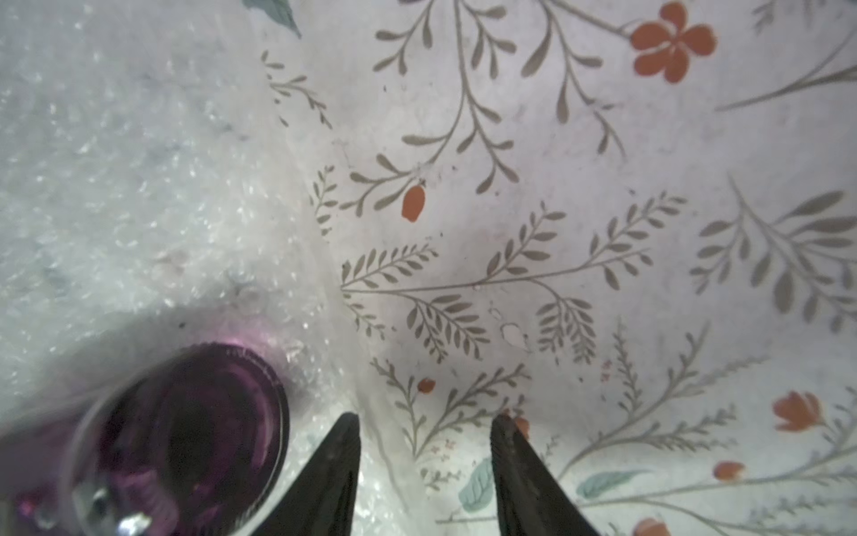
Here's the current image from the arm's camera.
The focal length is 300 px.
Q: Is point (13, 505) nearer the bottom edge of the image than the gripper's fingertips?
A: Yes.
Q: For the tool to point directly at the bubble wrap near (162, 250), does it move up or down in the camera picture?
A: Up.
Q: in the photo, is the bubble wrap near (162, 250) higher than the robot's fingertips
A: Yes.
